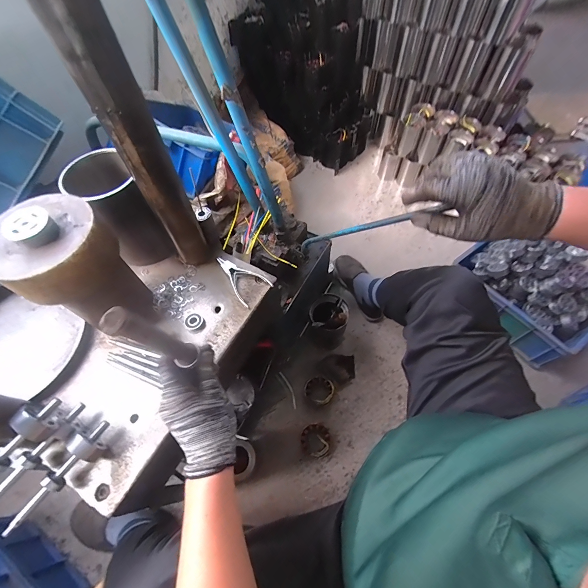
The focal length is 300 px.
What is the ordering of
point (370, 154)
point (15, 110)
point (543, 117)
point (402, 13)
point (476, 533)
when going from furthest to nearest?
1. point (543, 117)
2. point (370, 154)
3. point (402, 13)
4. point (15, 110)
5. point (476, 533)

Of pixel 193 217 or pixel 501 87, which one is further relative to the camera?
pixel 501 87

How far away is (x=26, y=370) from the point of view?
0.51 meters

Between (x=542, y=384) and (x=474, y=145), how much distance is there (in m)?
0.86

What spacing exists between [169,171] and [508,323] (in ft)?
3.23

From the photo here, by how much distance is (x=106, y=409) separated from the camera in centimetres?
50.3

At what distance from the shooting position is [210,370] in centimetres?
37.9

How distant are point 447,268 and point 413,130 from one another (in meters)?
0.92

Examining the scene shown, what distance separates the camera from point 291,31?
3.858ft

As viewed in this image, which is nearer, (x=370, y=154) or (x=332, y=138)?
(x=332, y=138)

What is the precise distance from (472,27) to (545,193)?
45.95 inches

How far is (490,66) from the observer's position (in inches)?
43.44

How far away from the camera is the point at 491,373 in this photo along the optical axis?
483 mm

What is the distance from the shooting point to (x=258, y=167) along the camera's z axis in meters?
0.58

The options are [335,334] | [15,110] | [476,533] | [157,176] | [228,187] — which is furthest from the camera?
[335,334]

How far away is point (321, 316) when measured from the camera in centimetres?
91.1

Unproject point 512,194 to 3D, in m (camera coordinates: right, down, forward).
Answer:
(0.234, -0.106, 0.320)

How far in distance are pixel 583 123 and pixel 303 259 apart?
135.4cm

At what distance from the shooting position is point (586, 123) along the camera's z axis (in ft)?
3.87

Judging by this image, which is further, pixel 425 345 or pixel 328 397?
pixel 328 397

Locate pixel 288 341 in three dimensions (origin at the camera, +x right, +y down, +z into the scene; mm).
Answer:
(-19, 153, 968)

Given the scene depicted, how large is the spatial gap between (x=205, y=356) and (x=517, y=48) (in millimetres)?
1462

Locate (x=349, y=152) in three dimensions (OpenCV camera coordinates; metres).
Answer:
(0.263, -0.664, 1.400)
